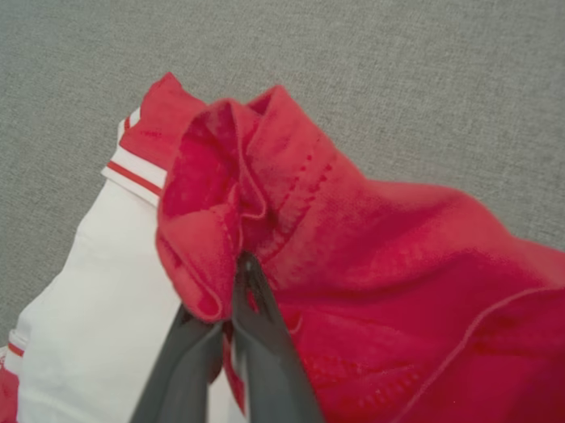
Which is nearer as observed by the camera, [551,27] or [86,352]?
[86,352]

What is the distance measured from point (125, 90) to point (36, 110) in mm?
63

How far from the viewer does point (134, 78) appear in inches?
9.12

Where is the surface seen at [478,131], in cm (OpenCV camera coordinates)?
(8.5, -3.5, 19.3)

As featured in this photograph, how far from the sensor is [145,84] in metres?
0.229

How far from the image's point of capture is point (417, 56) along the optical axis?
214mm

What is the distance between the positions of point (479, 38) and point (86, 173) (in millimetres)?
213

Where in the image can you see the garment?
(343, 266)

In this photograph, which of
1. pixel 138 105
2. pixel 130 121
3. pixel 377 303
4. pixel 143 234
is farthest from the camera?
pixel 138 105

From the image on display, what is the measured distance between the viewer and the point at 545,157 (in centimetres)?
18.5

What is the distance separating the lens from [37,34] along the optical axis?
0.265 m

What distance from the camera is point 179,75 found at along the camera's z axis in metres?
0.228

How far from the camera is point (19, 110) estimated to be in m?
0.236

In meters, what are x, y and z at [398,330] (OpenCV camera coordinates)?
(0.038, 0.040, 0.141)

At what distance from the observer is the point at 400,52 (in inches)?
8.51

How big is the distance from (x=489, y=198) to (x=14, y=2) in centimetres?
35.4

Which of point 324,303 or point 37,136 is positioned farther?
point 37,136

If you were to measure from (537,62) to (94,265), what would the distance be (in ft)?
0.728
